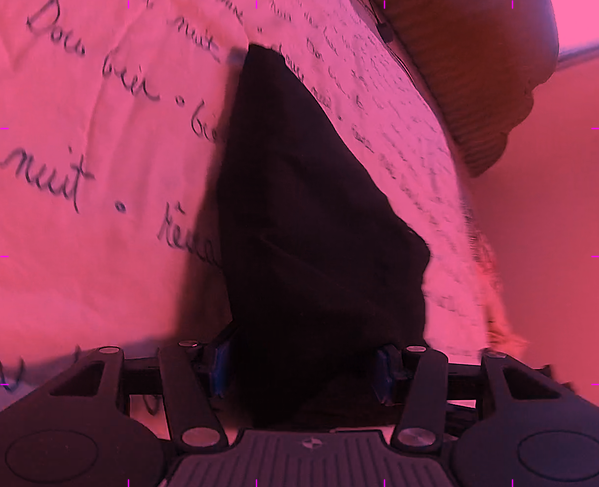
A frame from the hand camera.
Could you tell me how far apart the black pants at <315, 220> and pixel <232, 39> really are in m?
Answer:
Roughly 0.14 metres
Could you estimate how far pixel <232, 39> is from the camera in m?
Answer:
Roughly 0.21 metres
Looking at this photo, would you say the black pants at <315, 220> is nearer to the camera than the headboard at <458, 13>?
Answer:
Yes
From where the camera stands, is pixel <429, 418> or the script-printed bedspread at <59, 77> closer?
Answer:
Pixel <429, 418>
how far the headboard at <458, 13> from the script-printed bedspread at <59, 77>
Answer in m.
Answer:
Roughly 1.67 metres
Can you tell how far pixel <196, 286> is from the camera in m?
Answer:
Roughly 0.14 metres
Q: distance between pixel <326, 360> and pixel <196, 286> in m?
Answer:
Roughly 0.06 metres
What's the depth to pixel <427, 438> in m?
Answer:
Roughly 0.06 metres
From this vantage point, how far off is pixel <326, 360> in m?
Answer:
Roughly 0.13 metres
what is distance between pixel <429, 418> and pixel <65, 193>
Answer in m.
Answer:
Roughly 0.12 metres
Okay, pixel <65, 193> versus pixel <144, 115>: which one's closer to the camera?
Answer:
Pixel <65, 193>
